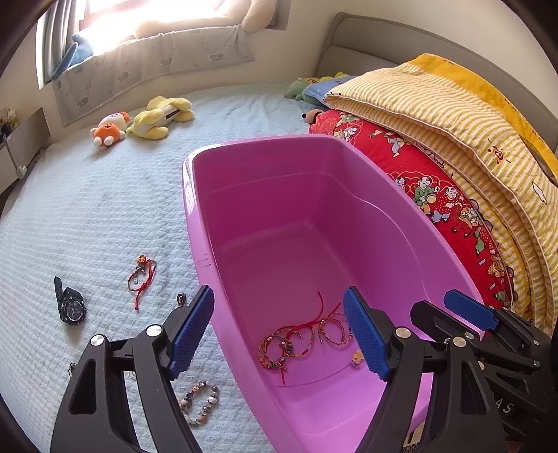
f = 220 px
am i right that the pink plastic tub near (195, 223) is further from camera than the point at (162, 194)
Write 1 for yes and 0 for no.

0

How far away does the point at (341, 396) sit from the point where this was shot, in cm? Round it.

24 cm.

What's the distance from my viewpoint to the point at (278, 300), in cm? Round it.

33 cm.

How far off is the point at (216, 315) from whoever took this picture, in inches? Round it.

5 in.

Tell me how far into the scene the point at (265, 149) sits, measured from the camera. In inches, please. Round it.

11 in.

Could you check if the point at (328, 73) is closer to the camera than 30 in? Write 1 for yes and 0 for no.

0

